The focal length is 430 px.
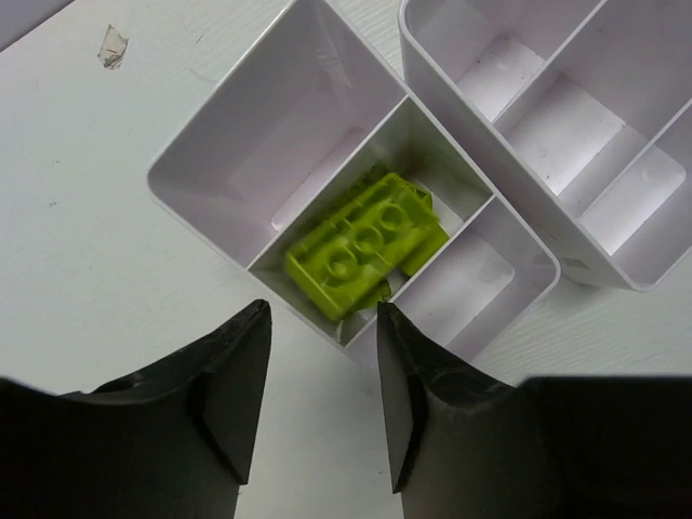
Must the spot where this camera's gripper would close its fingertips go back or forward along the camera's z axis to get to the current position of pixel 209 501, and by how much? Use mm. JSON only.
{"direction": "back", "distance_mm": 64}

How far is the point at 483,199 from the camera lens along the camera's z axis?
18.8 centimetres

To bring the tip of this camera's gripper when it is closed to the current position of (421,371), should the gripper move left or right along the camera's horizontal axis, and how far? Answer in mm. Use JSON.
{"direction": "right", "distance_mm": 22}

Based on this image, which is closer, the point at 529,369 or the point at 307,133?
the point at 307,133

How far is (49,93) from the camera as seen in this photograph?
1.045 feet

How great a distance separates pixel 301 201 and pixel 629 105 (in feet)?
0.648

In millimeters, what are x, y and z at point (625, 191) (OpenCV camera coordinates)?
(170, -42, 248)

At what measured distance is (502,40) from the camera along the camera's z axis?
25.9 cm

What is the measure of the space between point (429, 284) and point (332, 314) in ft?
0.310

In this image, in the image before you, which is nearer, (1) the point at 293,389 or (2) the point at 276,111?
(2) the point at 276,111

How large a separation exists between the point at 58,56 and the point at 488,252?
0.343 metres

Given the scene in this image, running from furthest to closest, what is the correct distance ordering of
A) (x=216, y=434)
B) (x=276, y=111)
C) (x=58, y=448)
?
(x=276, y=111)
(x=216, y=434)
(x=58, y=448)

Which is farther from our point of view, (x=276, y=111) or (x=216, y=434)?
(x=276, y=111)

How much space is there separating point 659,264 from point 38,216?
0.397 m

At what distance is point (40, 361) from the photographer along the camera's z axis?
12.44 inches

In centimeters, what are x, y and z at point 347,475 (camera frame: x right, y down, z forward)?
(0.6, 13.8, 27.5)

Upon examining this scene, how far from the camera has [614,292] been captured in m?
0.250

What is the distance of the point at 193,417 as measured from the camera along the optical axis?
74 mm

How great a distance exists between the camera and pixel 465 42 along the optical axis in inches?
8.81

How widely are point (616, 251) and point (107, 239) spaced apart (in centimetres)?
33.8

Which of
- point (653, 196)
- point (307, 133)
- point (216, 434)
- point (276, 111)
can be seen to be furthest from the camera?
point (653, 196)

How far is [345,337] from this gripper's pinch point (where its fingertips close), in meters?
0.045

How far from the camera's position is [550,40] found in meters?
0.239

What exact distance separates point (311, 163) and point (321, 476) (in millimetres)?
202

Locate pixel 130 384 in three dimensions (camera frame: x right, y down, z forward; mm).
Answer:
(-37, 22, 76)

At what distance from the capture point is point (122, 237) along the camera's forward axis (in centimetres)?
30.6

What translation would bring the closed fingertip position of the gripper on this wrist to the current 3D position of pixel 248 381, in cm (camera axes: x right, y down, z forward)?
(-2.0, 1.6, -3.2)
